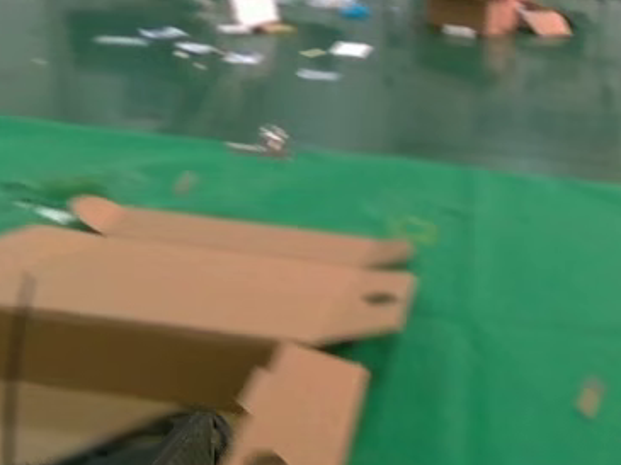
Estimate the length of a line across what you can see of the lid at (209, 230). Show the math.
Real size: about 29.8 cm
Edge pixels: (74, 212), (409, 259)
Size in the image = sqrt((409 - 74)^2 + (259 - 212)^2) = 338 px
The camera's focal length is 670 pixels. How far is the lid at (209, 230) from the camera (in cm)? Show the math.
Distance from the camera = focal length * real size / size in the image = 670 * 29.8 / 338 = 59.1 cm
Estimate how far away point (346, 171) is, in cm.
73.5
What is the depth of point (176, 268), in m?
0.502
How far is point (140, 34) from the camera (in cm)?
397.6
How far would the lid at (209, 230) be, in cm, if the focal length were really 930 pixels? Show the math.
Distance from the camera = focal length * real size / size in the image = 930 * 29.8 / 338 = 82.0 cm
